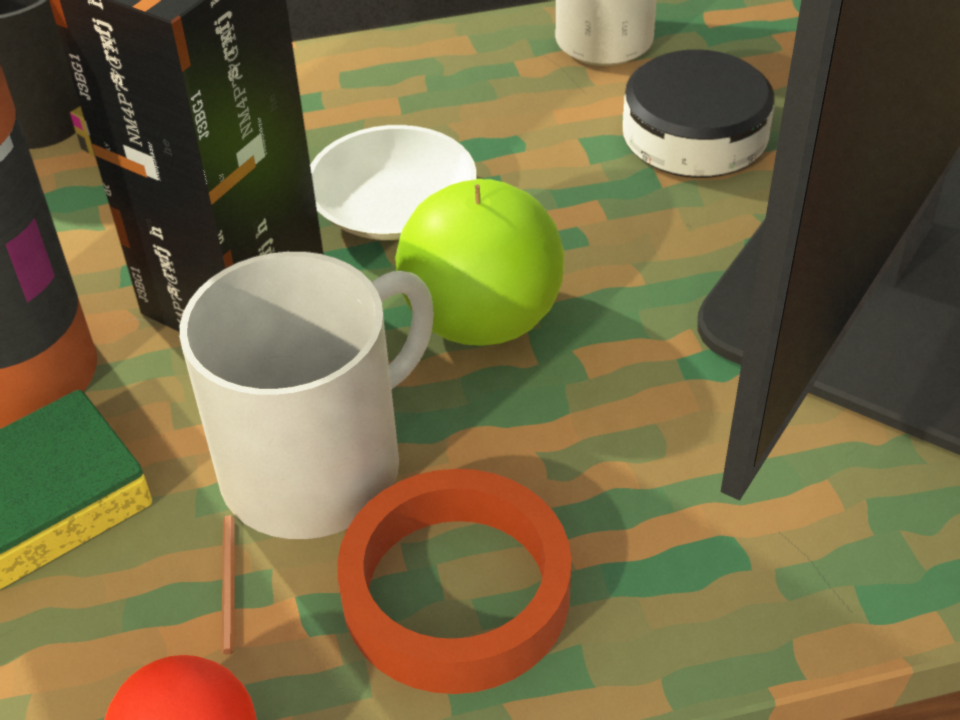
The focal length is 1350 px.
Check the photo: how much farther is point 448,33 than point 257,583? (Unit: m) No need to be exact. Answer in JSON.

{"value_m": 0.29}

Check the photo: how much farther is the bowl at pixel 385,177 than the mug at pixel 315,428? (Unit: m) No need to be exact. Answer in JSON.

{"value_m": 0.22}

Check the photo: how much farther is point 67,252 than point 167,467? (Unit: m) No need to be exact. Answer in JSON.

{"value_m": 0.11}

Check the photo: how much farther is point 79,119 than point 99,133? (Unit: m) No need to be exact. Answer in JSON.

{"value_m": 0.17}

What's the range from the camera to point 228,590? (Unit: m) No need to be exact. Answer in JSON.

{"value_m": 0.58}

